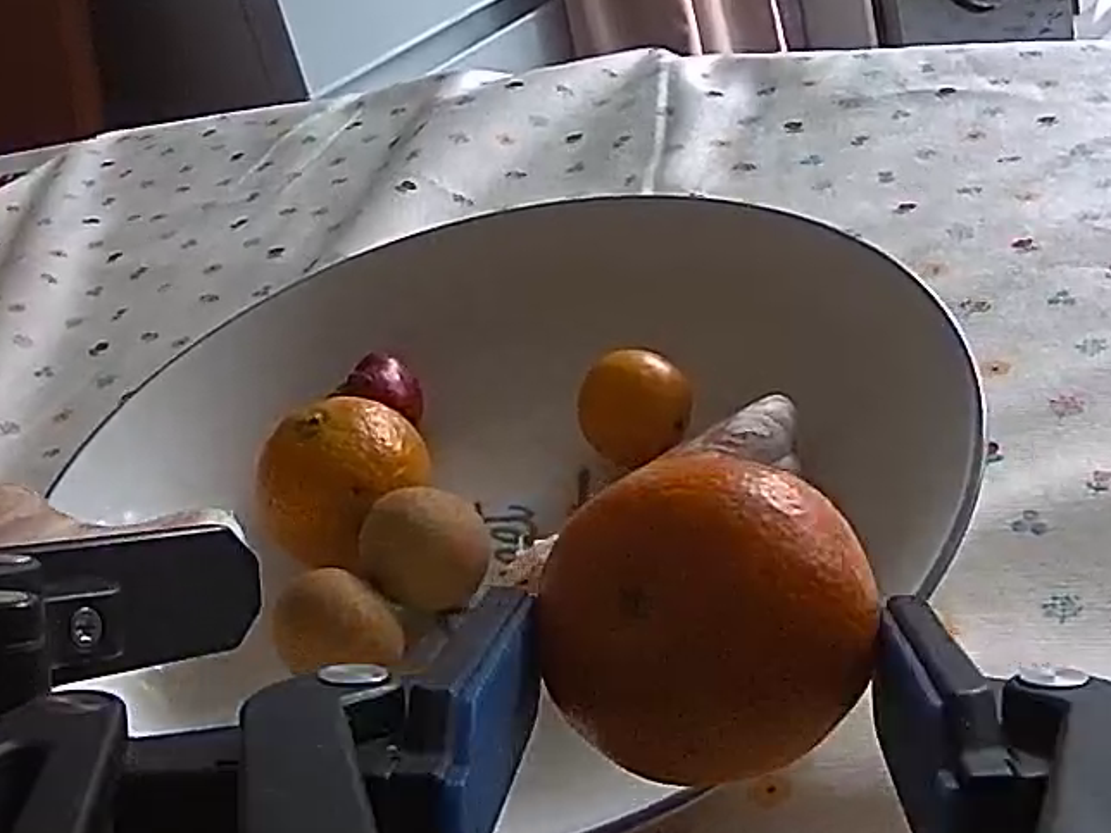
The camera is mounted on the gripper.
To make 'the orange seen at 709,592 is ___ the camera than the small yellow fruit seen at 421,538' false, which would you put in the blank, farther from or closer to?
farther from

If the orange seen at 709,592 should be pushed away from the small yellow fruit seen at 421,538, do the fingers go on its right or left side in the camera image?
left

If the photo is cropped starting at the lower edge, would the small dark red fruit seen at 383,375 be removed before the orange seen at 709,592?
no

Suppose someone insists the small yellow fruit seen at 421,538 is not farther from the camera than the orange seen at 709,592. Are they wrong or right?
wrong

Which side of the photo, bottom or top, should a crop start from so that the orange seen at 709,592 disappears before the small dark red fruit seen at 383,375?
bottom

